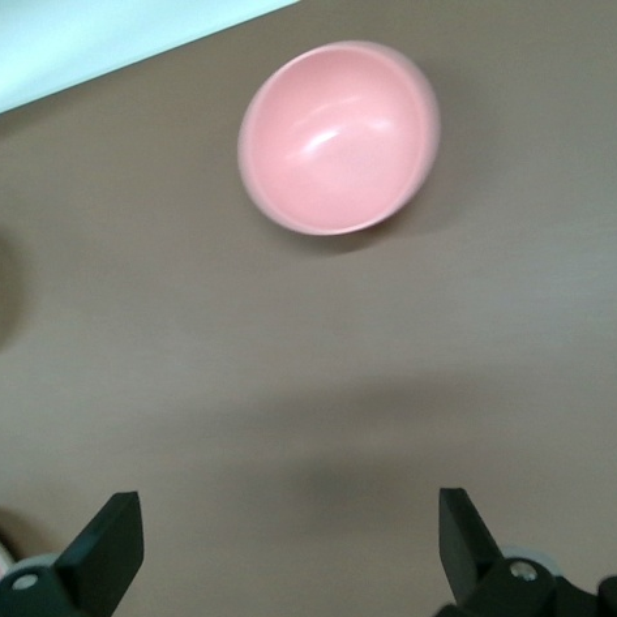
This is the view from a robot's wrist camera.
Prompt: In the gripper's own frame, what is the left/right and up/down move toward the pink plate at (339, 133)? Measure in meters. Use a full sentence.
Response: Aligning the claw with the pink plate at (339, 133) in the tool frame takes 0.025 m to the right and 0.173 m up.

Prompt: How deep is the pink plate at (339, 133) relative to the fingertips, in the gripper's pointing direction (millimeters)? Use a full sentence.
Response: In the pointing direction, the distance still to close between the jaws and the pink plate at (339, 133) is 247 mm.

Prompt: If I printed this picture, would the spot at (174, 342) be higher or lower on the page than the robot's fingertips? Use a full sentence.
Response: The spot at (174, 342) is higher in the picture.

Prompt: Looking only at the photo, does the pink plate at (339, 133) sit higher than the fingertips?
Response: Yes.

